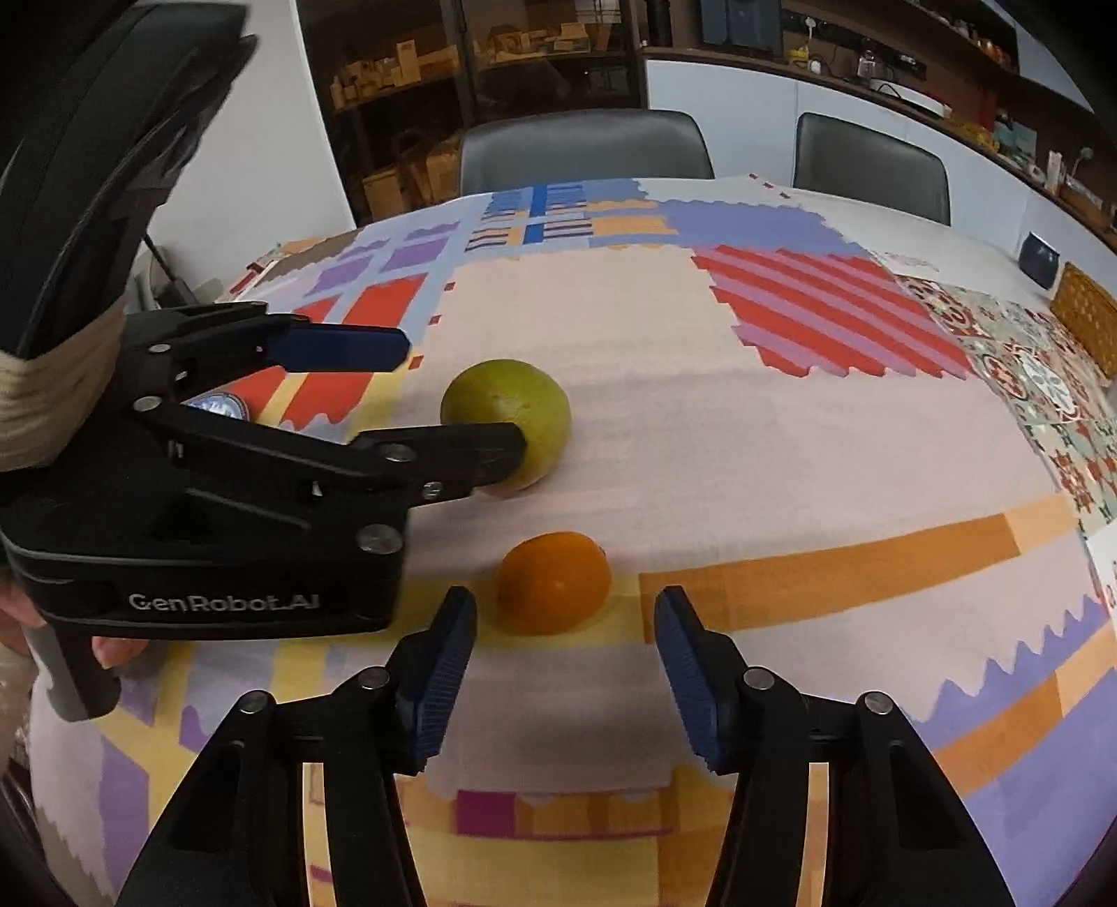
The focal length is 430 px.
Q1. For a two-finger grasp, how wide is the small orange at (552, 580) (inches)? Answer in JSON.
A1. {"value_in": 1.3}

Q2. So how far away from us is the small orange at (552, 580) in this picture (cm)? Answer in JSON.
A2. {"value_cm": 11.8}

